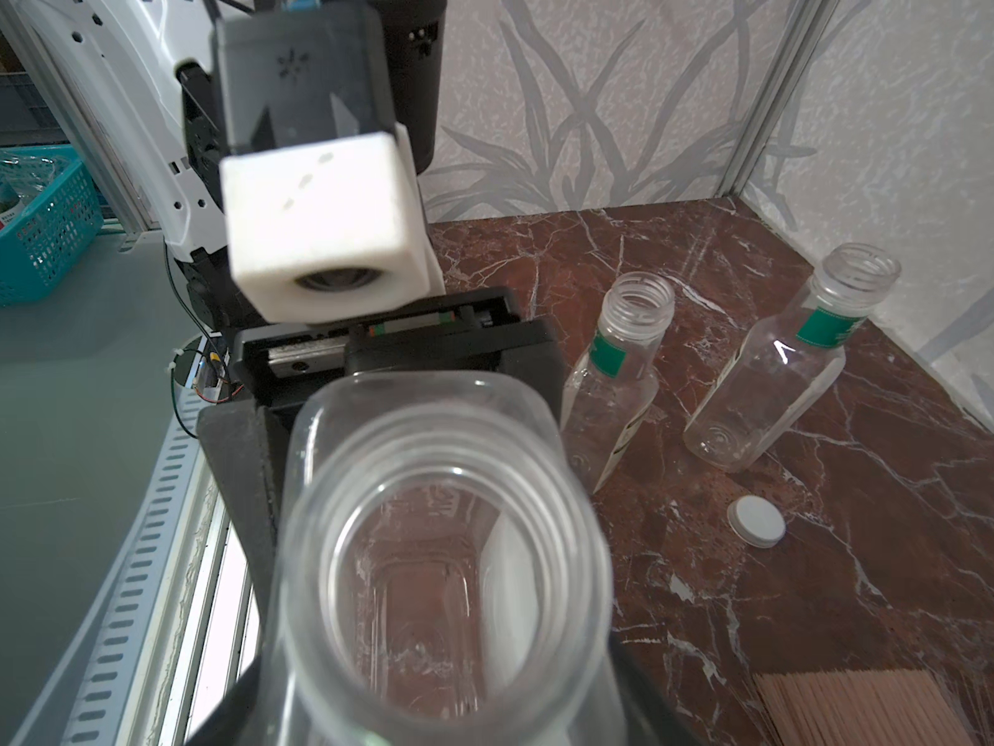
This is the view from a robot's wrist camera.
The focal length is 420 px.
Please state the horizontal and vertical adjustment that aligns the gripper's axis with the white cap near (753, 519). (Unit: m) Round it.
right 0.27, then down 0.18
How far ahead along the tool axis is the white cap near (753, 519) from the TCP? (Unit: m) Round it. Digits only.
0.21
